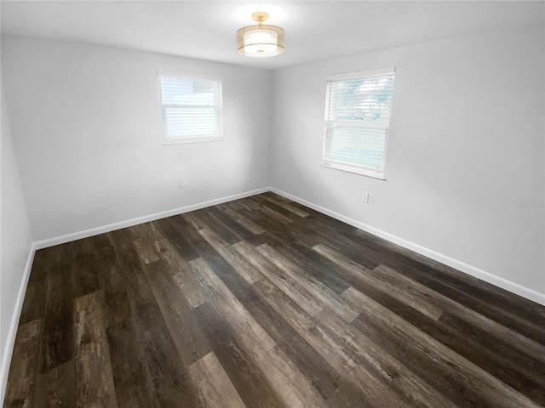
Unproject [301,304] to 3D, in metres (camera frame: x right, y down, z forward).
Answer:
(0.23, 0.82, 2.19)

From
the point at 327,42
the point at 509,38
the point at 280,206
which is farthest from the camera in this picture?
the point at 280,206

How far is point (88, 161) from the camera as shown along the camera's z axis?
3.09 m

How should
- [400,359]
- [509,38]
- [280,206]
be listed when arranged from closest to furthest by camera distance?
[400,359] < [509,38] < [280,206]

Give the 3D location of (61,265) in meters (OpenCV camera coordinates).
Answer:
(-2.08, 0.61, 2.66)

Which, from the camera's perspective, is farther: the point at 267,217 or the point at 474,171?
the point at 267,217

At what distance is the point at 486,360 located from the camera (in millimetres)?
1727

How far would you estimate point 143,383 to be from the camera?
1533 millimetres

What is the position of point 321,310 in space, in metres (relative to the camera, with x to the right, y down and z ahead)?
(0.39, 0.85, 2.13)

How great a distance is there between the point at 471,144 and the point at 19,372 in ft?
12.2

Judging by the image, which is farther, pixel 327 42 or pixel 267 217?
pixel 267 217

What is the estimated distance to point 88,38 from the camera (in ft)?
8.62

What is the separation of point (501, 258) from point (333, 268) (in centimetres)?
147

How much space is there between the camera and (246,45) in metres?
2.07

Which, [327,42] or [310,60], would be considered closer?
[327,42]

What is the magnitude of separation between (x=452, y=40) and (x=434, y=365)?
2644mm

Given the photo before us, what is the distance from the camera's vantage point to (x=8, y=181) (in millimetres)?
2229

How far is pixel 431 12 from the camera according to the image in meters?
1.86

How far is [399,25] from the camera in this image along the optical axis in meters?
2.12

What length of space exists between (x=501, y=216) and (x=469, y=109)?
0.99 meters

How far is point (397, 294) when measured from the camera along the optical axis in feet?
7.62

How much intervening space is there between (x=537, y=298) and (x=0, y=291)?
3941 mm

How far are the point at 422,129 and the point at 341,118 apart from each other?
1060 millimetres
